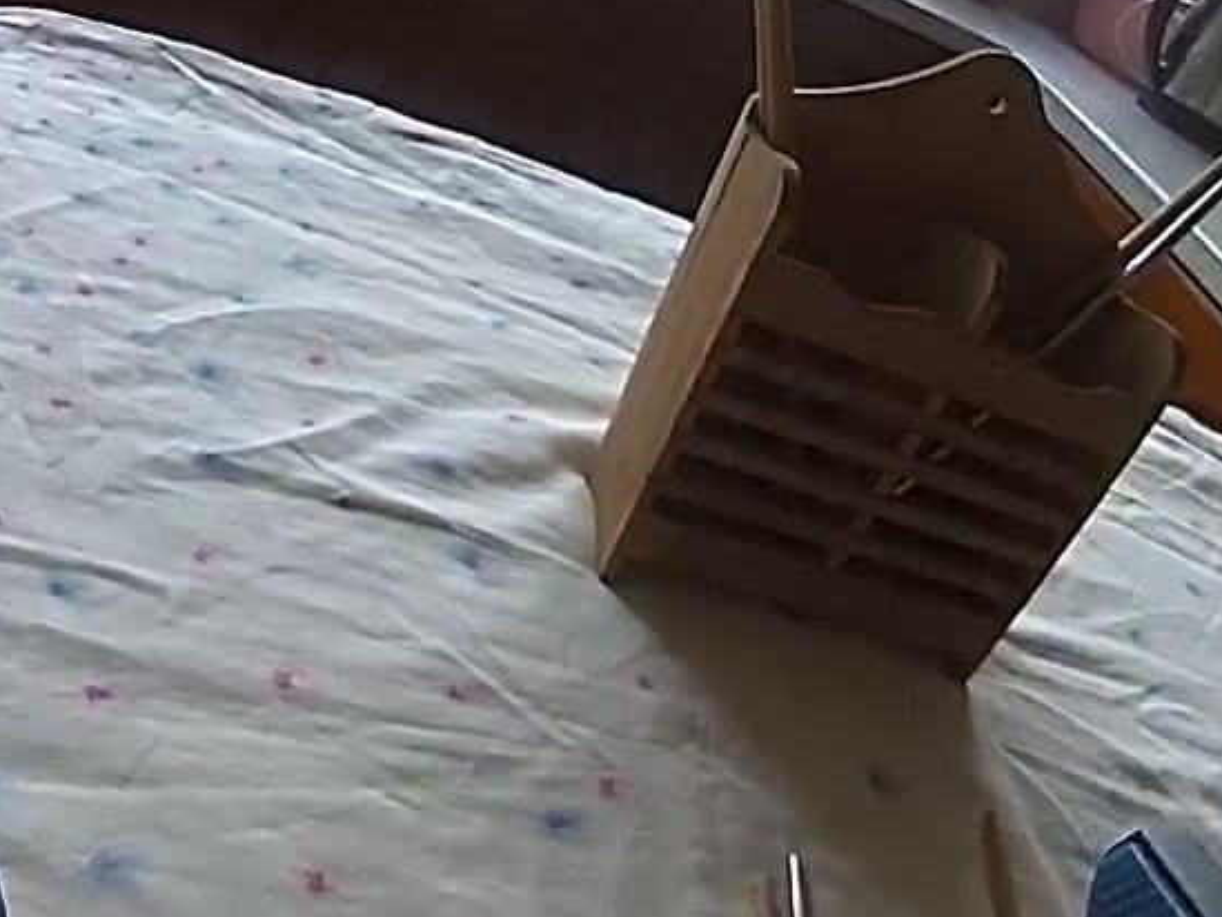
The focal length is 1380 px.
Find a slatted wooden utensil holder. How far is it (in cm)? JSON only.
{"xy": [840, 446], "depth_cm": 40.3}
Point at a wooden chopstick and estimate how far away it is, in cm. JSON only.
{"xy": [1000, 886], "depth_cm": 36.9}
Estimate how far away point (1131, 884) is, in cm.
10.4
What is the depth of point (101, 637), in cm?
32.2
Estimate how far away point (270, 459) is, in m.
0.406
